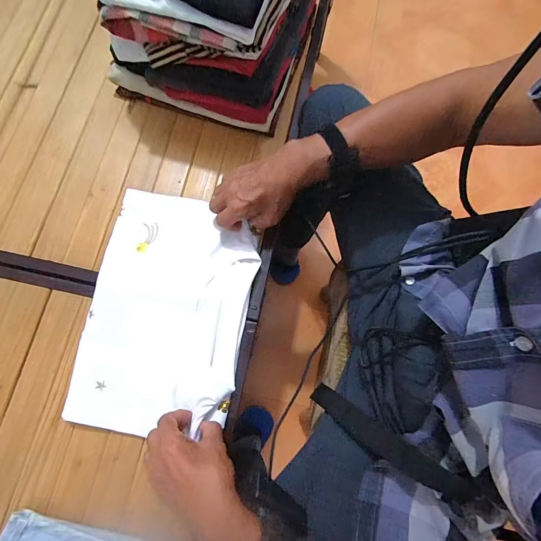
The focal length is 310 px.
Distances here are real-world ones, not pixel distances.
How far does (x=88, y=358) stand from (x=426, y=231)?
0.508 m

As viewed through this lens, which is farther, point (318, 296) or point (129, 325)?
point (318, 296)

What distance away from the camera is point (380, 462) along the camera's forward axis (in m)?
0.359

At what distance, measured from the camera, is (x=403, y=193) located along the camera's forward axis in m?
0.488

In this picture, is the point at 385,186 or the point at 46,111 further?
the point at 46,111

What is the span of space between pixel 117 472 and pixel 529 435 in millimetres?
471

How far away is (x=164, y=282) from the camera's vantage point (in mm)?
467

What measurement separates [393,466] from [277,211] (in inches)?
13.48

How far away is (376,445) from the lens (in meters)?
0.370

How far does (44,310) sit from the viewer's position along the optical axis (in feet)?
1.540

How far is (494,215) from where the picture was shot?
1.398 ft

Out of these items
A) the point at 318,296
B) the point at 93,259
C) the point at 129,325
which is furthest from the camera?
the point at 318,296

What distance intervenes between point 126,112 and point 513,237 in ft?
1.999

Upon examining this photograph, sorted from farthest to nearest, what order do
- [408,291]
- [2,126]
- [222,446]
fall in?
[2,126] → [408,291] → [222,446]

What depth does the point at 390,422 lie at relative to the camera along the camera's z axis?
0.366 m

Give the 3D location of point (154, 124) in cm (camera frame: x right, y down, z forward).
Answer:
(-20.5, -25.8, 55.3)

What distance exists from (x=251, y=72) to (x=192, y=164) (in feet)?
0.571

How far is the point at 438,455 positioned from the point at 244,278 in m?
0.323

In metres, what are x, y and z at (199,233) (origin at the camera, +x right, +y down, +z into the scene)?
(-0.111, -0.057, 0.482)

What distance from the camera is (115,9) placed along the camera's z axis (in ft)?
1.303

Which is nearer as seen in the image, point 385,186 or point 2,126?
point 385,186

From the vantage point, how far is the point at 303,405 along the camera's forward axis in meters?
0.799

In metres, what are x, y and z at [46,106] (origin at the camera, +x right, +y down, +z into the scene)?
(-0.400, -0.292, 0.557)
